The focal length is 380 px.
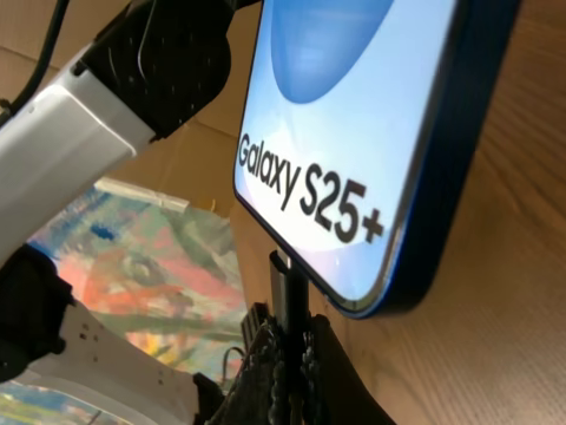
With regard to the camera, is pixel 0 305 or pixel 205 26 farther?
pixel 0 305

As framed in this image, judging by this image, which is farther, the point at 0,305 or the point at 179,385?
the point at 179,385

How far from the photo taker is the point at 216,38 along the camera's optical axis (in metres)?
0.189

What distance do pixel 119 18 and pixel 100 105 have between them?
0.044 metres

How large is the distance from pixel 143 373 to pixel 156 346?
1.000 m

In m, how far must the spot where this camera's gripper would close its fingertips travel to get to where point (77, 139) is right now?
0.173

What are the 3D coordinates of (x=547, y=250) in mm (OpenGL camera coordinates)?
(205, -30, -294)

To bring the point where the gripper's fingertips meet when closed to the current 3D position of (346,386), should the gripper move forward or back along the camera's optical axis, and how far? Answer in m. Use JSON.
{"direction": "back", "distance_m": 0.032}

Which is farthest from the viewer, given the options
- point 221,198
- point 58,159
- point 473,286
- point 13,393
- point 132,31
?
point 13,393

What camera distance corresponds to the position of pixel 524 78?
0.353 metres

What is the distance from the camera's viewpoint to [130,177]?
3.012ft

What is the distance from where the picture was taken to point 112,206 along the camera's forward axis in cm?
96.9

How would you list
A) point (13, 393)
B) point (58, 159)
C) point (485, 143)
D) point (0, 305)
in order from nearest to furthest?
point (58, 159)
point (0, 305)
point (485, 143)
point (13, 393)

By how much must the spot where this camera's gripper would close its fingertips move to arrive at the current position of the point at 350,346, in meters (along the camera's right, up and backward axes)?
(0.081, -0.126, -0.363)

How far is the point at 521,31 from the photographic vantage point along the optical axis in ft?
1.210

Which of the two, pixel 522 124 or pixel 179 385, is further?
pixel 179 385

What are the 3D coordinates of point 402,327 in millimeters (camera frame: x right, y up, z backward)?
(125, -120, -398)

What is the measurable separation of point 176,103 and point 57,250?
992 millimetres

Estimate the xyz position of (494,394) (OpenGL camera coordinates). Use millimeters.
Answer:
(167, -143, -299)

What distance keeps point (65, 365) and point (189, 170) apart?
662mm

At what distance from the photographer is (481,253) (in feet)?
1.125

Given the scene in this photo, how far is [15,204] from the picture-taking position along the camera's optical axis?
22.1 centimetres

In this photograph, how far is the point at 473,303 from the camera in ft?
1.104

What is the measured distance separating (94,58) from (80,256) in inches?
38.93

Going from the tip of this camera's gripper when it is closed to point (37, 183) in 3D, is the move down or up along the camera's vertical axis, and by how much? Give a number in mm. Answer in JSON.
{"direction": "up", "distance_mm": 51}

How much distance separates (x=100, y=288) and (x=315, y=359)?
46.88 inches

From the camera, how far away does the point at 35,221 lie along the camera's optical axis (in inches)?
9.21
